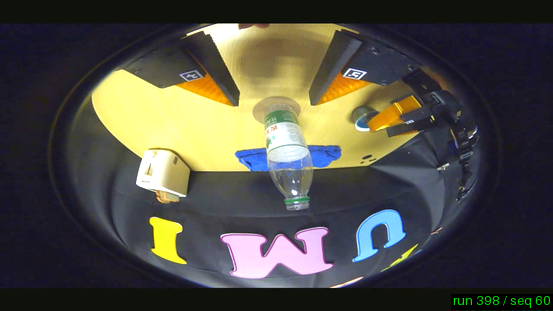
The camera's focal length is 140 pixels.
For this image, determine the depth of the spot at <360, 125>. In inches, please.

10.8 inches

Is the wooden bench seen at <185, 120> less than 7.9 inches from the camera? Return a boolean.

false

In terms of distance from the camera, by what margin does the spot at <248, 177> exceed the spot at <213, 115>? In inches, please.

13.4 inches

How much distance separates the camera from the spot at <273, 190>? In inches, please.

22.7 inches

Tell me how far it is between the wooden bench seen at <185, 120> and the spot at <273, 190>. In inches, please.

18.2 inches

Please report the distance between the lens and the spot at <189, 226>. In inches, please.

17.1 inches

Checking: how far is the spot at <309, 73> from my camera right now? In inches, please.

7.4 inches

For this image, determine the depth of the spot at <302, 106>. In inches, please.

10.5 inches

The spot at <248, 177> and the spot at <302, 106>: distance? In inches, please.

18.1 inches

